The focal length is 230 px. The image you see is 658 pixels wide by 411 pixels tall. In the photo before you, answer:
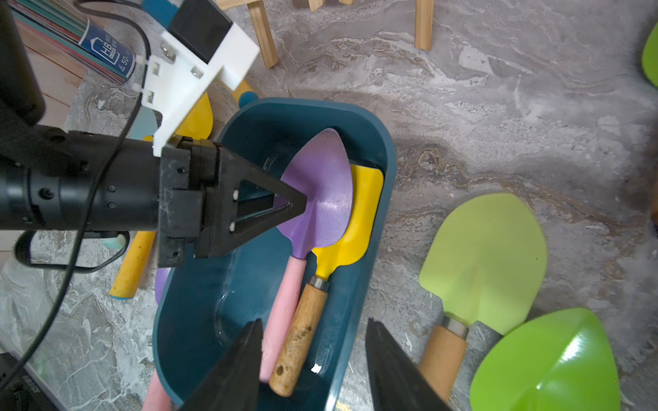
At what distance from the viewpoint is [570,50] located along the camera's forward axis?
0.19 metres

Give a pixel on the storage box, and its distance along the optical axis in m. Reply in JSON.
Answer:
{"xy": [192, 320], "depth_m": 0.222}

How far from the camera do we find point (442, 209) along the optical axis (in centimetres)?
20.3

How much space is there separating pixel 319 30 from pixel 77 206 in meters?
0.29

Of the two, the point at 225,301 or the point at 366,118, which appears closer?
the point at 366,118

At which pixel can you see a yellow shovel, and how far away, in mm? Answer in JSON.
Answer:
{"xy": [367, 213], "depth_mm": 201}

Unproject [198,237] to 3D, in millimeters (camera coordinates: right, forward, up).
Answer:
(-68, 133, -19)

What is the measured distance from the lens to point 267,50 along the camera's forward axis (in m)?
0.28

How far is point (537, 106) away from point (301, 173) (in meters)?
0.21

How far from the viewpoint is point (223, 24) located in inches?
5.32

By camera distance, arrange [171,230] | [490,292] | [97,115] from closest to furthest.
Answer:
[171,230] < [490,292] < [97,115]

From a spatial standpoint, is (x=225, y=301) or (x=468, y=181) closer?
(x=468, y=181)

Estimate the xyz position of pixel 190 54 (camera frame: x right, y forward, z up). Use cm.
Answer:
(-7.1, 13.1, 7.8)

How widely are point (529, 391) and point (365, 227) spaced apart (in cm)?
15.1

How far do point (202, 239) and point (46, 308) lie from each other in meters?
0.43

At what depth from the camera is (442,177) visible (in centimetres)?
20.7

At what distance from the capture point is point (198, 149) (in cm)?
13.6

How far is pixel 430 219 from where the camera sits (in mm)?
204

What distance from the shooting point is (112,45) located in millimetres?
380

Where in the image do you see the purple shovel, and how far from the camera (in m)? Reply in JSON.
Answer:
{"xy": [320, 192], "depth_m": 0.213}
